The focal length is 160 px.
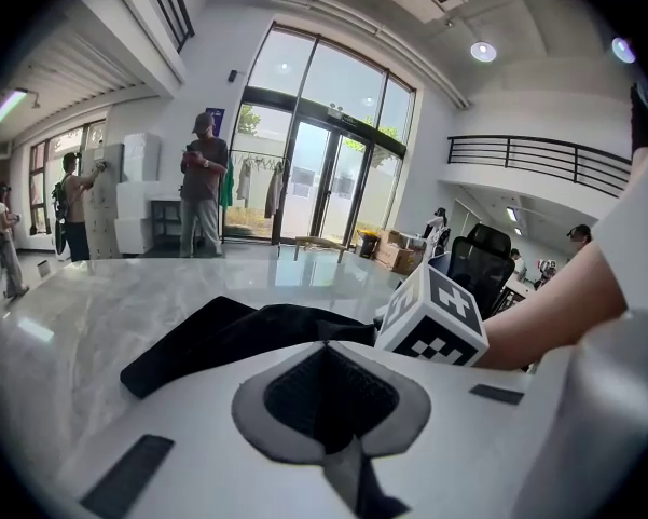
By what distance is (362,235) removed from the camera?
3.367 meters

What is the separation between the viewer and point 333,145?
2.653m

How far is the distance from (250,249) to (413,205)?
11.862ft

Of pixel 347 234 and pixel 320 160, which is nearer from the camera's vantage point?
pixel 320 160

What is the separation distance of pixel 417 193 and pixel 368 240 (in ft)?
5.561

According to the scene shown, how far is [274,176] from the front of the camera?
210.3 centimetres

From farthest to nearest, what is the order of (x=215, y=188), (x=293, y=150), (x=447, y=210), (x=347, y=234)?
1. (x=447, y=210)
2. (x=347, y=234)
3. (x=293, y=150)
4. (x=215, y=188)

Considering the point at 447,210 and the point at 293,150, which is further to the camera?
the point at 447,210

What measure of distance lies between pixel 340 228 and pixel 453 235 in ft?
13.846

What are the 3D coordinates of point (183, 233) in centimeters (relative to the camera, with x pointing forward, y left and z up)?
(138.9, 147.6, 28.0)

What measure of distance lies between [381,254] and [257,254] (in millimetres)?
2438

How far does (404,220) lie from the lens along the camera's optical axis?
3.513 m

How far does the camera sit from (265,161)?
7.141 ft

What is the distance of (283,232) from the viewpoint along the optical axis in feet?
9.842

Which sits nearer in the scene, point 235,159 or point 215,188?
point 215,188

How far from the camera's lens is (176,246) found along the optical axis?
185.6cm

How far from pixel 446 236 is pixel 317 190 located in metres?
2.735

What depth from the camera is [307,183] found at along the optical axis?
281.1 cm

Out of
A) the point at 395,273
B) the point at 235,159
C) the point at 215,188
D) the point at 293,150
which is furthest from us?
the point at 395,273

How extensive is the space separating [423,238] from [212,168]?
145.11 inches

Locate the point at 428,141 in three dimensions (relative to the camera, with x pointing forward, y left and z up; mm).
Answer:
(2915, -2430, 2765)

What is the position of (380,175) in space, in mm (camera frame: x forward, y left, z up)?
(3189, -1210, 1832)

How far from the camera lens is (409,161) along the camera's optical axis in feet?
9.904
